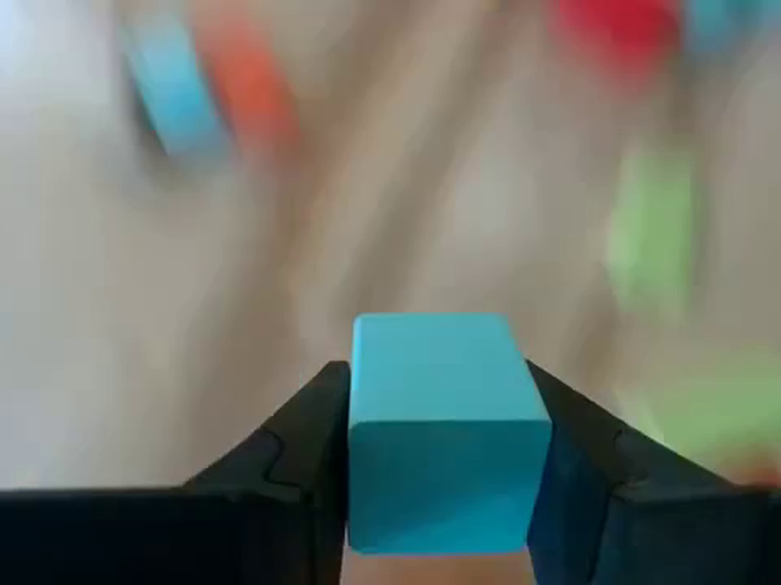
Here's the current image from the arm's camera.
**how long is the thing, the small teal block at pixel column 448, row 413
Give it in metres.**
0.043

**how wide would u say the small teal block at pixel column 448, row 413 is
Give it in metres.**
0.030

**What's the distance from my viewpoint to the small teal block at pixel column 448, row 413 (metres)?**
0.077

